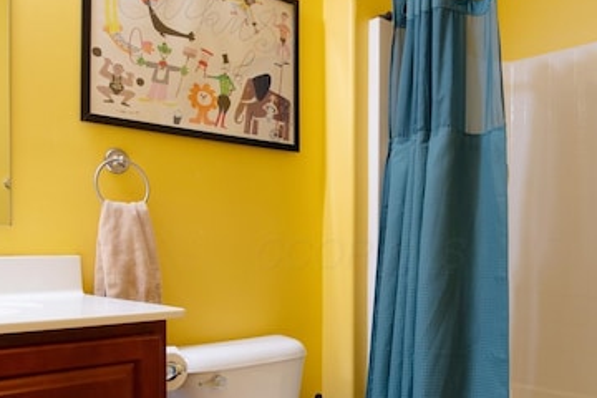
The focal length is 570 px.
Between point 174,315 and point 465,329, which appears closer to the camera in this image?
point 174,315

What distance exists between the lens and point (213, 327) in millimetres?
1806

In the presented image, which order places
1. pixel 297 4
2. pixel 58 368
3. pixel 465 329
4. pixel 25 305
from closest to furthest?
pixel 58 368, pixel 25 305, pixel 465 329, pixel 297 4

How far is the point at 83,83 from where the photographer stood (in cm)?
163

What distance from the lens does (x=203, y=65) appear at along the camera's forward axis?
1.84 metres

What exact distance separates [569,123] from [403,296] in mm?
1130

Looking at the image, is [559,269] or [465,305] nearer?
[465,305]

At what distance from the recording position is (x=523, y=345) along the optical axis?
231cm

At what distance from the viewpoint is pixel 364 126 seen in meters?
2.03

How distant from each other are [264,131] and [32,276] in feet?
2.77

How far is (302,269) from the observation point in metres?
2.05

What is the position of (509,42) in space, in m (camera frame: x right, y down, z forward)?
(0.99, -0.73, 2.65)

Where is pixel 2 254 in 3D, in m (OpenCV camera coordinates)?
(-0.72, 0.14, 1.49)

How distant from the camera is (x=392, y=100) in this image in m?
1.95

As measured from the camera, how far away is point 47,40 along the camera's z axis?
1.60 metres

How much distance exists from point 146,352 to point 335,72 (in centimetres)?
132

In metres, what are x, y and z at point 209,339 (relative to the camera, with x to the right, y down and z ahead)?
(-0.27, 0.44, 1.79)

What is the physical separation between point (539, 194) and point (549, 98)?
0.41m

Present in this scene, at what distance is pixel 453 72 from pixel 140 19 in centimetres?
93

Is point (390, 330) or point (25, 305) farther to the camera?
point (390, 330)

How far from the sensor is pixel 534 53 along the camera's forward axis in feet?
8.30

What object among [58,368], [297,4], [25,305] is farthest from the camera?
[297,4]

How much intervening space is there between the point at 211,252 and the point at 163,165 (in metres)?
0.31
